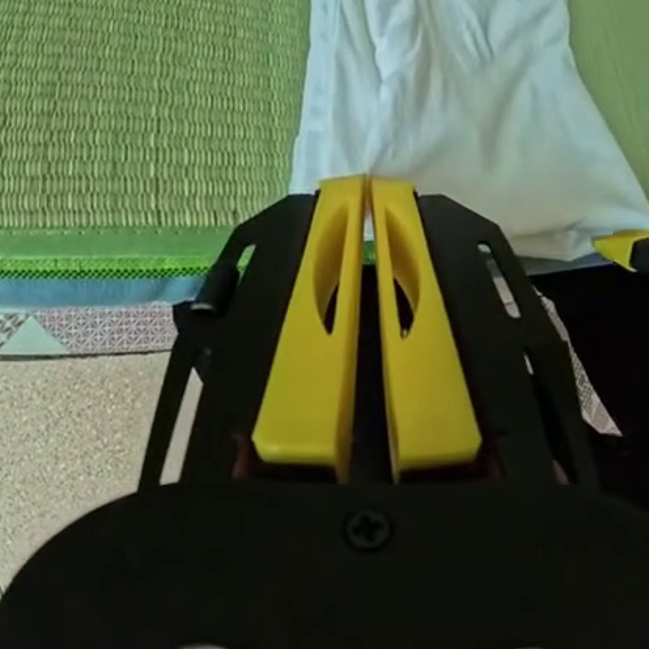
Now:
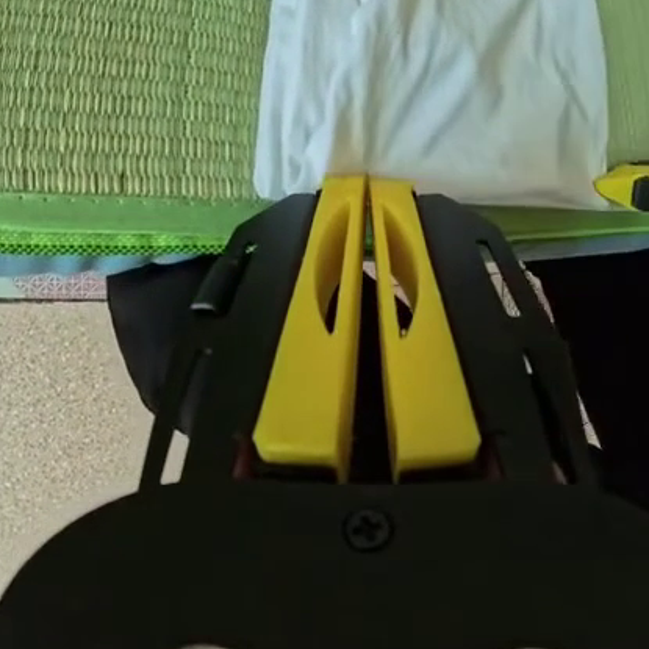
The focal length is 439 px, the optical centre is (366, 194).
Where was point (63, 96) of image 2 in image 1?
[182, 153]
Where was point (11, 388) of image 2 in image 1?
[58, 442]
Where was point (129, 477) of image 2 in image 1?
hidden
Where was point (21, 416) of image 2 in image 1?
[68, 469]
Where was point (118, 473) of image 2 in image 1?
hidden
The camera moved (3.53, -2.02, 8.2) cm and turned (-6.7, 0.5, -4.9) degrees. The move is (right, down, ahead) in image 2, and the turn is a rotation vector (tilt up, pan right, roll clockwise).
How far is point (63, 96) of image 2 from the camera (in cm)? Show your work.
Match in image 1: (182, 153)
Lens distortion: too large to triangulate
Depth ≈ 19.4 cm
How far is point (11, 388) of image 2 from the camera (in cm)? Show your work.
Match in image 1: (58, 442)
Lens distortion: too large to triangulate
Depth ≈ 70.6 cm
